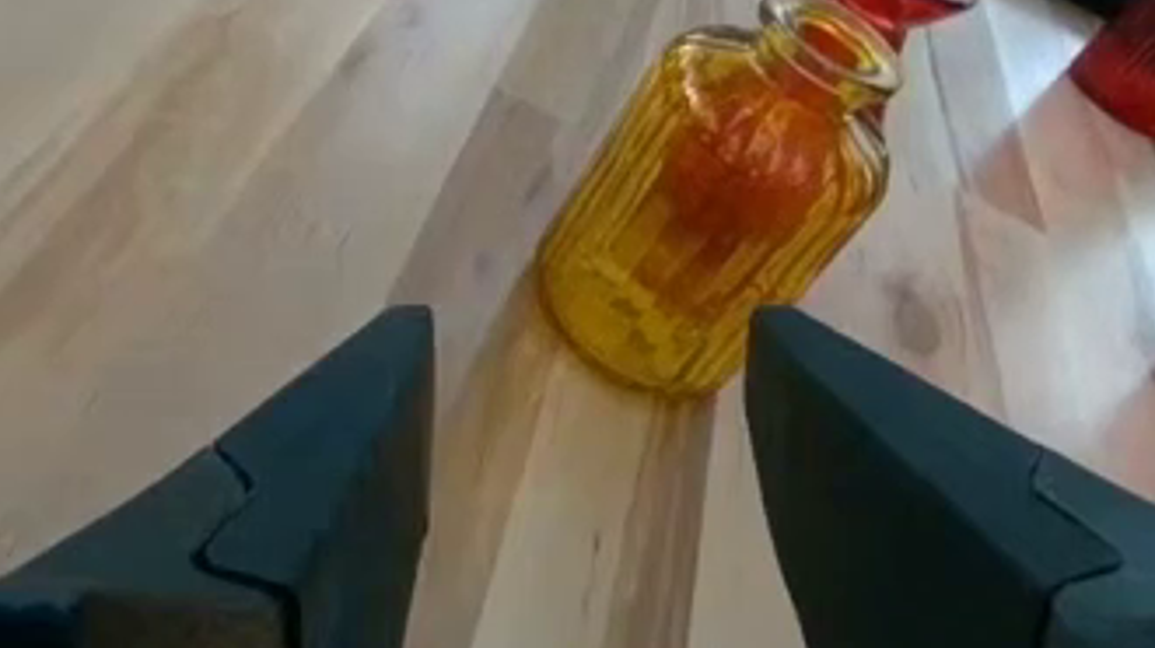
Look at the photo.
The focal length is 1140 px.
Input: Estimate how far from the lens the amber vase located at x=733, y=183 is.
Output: Seen from the camera, the amber vase located at x=733, y=183 lies at a depth of 0.249 m.
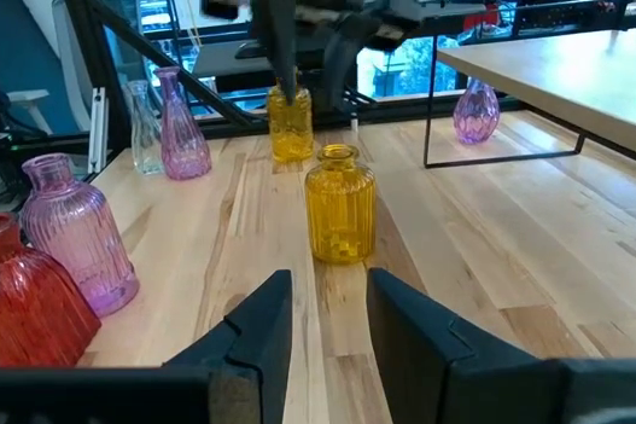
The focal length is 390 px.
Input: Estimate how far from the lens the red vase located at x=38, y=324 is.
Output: Seen from the camera, the red vase located at x=38, y=324 lies at a depth of 0.257 m.
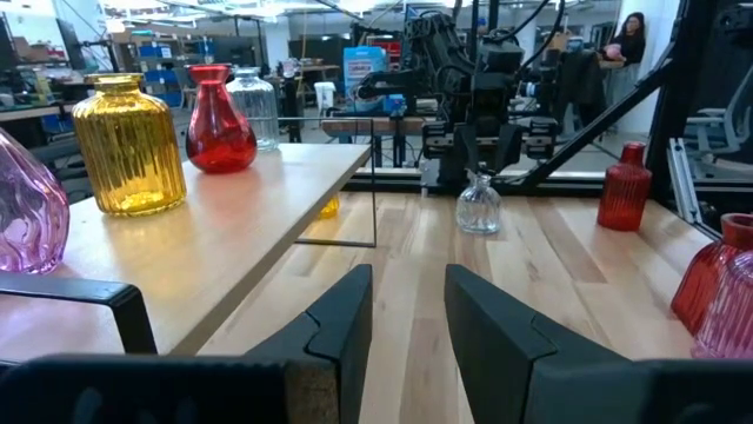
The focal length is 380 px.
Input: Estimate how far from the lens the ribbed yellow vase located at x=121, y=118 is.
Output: Seen from the camera, the ribbed yellow vase located at x=121, y=118 lies at a depth of 0.246 m.
